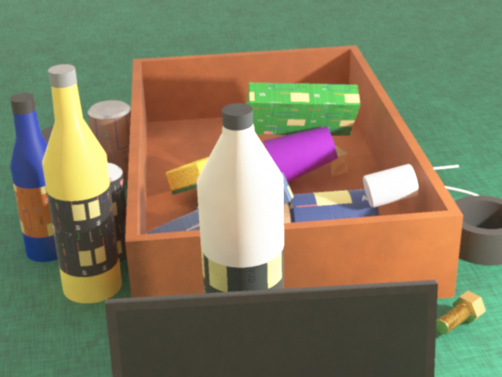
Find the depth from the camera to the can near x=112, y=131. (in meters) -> Around 1.3 m.
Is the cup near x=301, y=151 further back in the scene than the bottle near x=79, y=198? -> Yes.
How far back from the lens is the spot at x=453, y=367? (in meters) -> Around 1.0 m.
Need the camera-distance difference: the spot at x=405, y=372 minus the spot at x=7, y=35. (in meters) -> Around -1.2 m.
